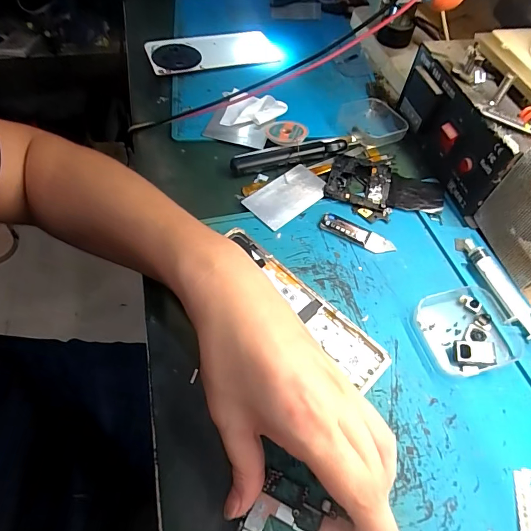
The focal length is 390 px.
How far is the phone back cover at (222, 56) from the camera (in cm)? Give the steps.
Edges: (149, 62), (278, 48)
Real span across the view ~ 16.7 cm
Span in pixels = sqrt((278 - 149)**2 + (62 - 48)**2) = 130 px
Distance from the camera = focal length * real span / span in pixels = 390 * 16.7 / 130 = 50.1 cm
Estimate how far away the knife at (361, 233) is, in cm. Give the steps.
Edges: (322, 217), (393, 251)
Real span across the view ~ 7.1 cm
Span in pixels = sqrt((393 - 322)**2 + (251 - 217)**2) = 79 px
Distance from the camera = focal length * real span / span in pixels = 390 * 7.1 / 79 = 35.1 cm
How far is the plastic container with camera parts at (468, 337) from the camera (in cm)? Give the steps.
Edges: (426, 354), (514, 326)
Real span across the view ~ 7.0 cm
Span in pixels = sqrt((514 - 426)**2 + (354 - 326)**2) = 92 px
Distance from the camera = focal length * real span / span in pixels = 390 * 7.0 / 92 = 29.7 cm
